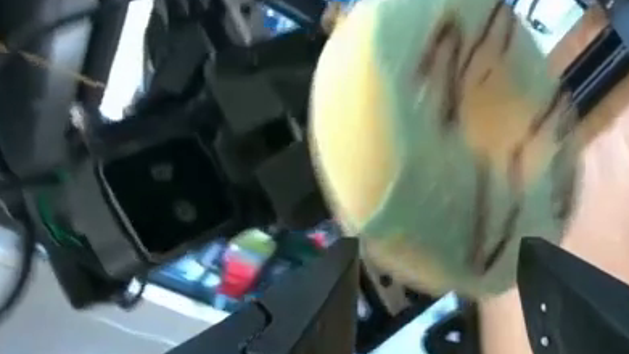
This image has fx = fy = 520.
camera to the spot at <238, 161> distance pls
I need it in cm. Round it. 21 cm
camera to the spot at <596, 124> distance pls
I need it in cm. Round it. 53 cm
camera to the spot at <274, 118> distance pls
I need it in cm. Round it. 19 cm
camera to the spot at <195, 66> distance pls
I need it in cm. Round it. 24 cm
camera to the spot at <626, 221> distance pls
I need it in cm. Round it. 43 cm
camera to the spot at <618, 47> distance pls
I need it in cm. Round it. 52 cm
